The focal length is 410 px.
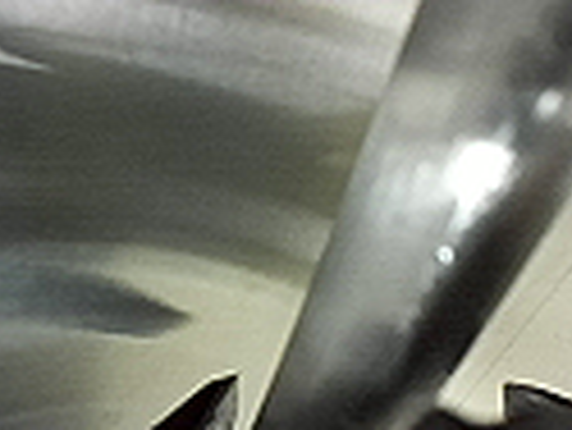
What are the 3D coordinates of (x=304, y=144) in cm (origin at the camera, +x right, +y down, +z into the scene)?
(0.6, -2.4, 13.8)

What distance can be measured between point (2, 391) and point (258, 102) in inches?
5.50

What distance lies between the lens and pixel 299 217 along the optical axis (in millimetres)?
153

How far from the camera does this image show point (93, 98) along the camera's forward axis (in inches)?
4.49

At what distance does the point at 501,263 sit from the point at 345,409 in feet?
0.135

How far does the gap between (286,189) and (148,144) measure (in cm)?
4.7

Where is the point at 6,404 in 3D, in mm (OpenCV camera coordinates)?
(-104, 71, 163)

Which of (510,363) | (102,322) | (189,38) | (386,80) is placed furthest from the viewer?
(510,363)

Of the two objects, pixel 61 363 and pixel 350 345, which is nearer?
pixel 350 345

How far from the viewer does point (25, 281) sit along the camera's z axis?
0.447ft

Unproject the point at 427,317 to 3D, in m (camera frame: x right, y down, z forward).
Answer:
(0.025, 0.018, 0.071)

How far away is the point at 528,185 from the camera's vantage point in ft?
0.227

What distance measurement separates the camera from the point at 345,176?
0.147 m

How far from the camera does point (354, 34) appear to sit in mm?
127

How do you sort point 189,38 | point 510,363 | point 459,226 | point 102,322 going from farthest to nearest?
point 510,363, point 102,322, point 189,38, point 459,226

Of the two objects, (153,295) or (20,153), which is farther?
(153,295)

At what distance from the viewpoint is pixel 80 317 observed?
0.151 metres

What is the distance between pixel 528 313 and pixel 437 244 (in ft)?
2.521

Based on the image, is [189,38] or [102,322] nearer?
[189,38]

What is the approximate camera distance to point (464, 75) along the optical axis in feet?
0.218

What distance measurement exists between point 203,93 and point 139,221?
4.6 cm

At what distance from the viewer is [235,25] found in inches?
4.51
